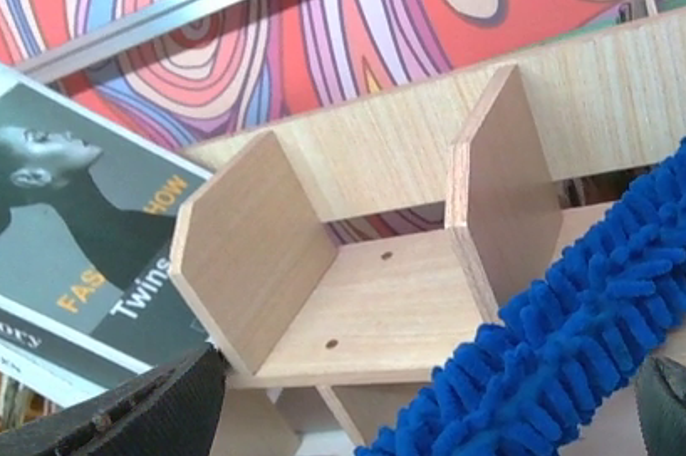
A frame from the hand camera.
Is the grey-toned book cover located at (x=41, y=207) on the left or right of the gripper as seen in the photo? left
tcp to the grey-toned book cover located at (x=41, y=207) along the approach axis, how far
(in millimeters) 230
